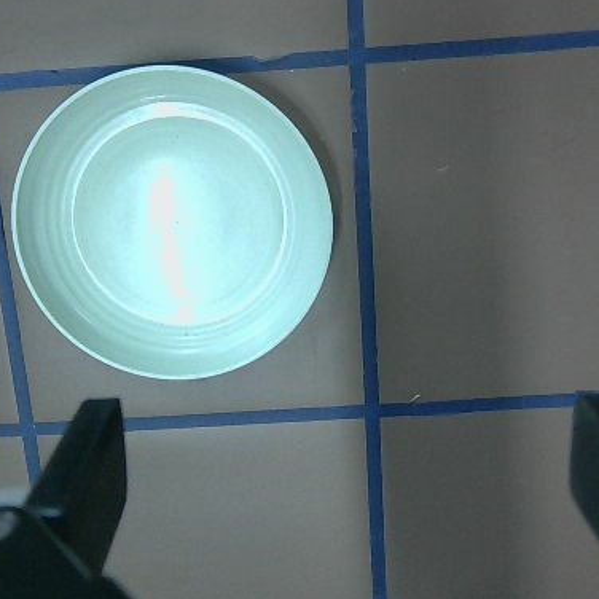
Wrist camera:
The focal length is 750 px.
What's the actual width across the plate @ column 172, row 217?
197 mm
